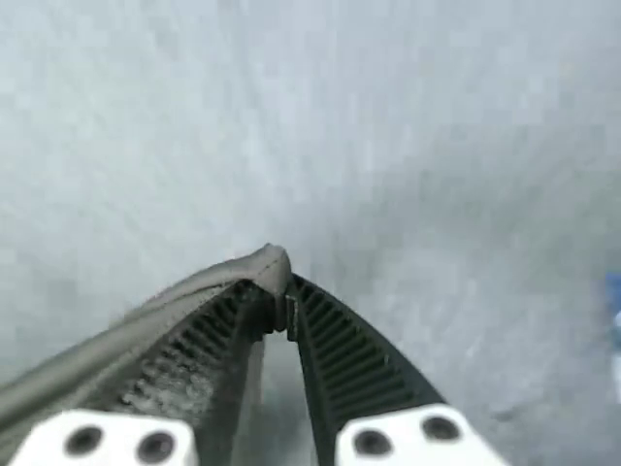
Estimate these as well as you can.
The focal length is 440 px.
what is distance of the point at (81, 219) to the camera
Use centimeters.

27.2cm or so.

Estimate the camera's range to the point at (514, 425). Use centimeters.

It's roughly 20.1cm from the lens.

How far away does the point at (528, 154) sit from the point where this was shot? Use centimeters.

I'd estimate 21.6cm.

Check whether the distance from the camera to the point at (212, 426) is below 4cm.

No.

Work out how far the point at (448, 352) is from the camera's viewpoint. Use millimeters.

Around 212mm.

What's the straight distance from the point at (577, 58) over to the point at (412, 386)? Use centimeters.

approx 20.6cm

